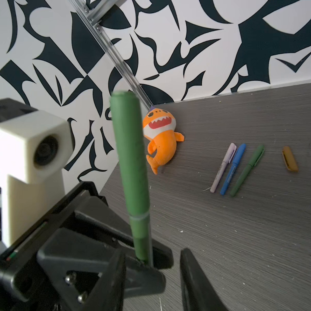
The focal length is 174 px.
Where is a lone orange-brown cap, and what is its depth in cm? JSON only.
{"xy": [289, 158], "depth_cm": 36.2}
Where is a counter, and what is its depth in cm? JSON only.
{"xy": [292, 242], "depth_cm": 29.5}
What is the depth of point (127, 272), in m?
0.107
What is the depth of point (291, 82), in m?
0.501
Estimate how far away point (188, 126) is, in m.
0.623
